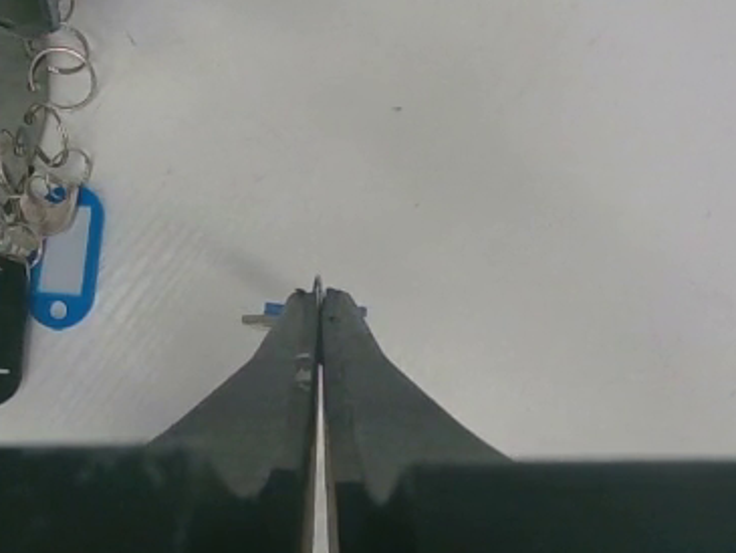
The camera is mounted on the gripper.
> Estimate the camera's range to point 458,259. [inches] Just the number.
11.3
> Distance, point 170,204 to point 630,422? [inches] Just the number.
7.2
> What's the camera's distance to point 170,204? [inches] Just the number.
10.6
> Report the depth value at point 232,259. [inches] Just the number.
10.7
